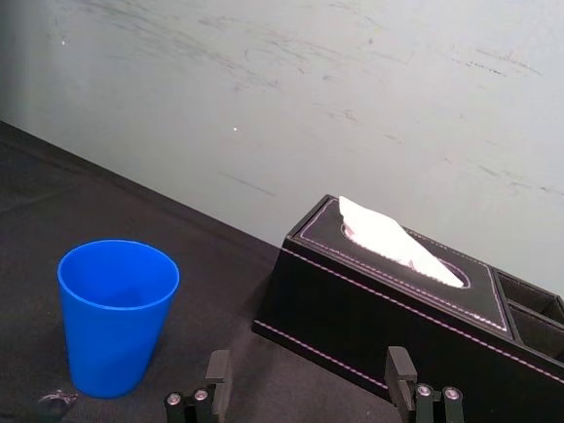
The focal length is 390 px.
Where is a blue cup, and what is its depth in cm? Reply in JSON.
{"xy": [117, 316], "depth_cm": 19.0}
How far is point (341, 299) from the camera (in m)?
0.284
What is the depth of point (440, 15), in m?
0.533
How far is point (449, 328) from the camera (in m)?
0.263
